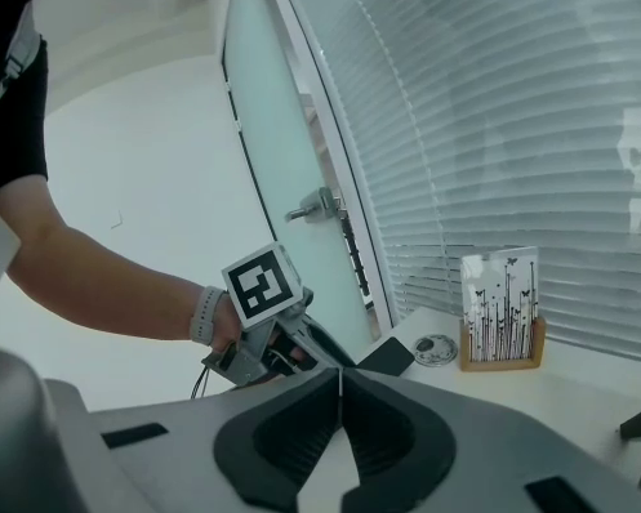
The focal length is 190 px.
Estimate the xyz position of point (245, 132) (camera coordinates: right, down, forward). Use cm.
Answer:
(-44.9, -73.4, 102.8)

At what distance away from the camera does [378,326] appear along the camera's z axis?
0.550m

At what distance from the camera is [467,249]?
26.2 centimetres

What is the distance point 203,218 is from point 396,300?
118.7cm

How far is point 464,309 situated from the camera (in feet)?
0.619

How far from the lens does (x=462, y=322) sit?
0.195m

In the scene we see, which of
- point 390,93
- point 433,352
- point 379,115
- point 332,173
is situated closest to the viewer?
point 433,352

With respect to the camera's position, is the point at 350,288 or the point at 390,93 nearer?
the point at 390,93

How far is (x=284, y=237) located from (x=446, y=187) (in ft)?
2.919

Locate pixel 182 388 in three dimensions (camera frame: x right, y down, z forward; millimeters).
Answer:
(-1018, 926, 1082)

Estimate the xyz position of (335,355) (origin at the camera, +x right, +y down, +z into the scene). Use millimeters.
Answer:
(19, 131, 240)

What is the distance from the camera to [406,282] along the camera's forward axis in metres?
0.407

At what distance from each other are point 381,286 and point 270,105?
2.304ft

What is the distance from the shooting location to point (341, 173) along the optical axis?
0.427 m

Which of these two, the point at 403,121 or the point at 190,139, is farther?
the point at 190,139

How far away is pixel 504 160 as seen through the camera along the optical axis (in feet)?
0.561

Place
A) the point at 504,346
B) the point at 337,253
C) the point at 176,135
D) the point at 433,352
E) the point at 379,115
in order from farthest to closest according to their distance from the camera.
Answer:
the point at 176,135
the point at 337,253
the point at 379,115
the point at 433,352
the point at 504,346

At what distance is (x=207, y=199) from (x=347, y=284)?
1.063 m

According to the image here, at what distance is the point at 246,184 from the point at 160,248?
0.666m

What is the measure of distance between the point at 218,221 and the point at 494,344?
1346mm

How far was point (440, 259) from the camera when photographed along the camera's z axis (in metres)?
0.314

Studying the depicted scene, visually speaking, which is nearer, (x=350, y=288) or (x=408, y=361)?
(x=408, y=361)

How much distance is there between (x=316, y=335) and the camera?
0.244 metres
